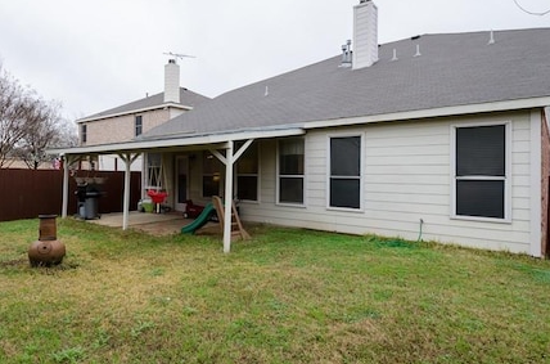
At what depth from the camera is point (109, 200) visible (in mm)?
12777

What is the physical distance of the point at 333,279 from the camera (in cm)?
488

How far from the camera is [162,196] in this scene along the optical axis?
11.4 meters

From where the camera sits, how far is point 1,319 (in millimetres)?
3290

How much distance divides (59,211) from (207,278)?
30.2ft

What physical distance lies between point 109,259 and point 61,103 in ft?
77.7

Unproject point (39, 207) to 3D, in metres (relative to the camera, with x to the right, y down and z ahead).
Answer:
(-7.79, 0.84, 10.95)

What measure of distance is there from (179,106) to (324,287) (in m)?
15.4

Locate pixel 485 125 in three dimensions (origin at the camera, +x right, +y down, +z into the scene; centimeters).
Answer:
(351, -97, 681)

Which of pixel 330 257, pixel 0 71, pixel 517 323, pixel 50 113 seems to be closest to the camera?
pixel 517 323

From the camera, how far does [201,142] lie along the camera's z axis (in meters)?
7.01

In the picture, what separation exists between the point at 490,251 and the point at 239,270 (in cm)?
431

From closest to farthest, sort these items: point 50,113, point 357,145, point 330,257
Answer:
point 330,257 → point 357,145 → point 50,113

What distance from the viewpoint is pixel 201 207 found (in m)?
11.0

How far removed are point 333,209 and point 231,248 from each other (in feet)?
8.61

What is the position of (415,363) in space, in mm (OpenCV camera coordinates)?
(1047, 1389, 2963)

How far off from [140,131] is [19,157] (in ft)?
28.2

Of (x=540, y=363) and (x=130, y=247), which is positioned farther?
(x=130, y=247)

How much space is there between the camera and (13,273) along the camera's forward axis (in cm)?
482

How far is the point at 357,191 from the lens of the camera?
26.6 ft

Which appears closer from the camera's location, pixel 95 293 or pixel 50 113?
pixel 95 293

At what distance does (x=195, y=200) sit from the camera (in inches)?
455

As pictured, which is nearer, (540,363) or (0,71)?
(540,363)
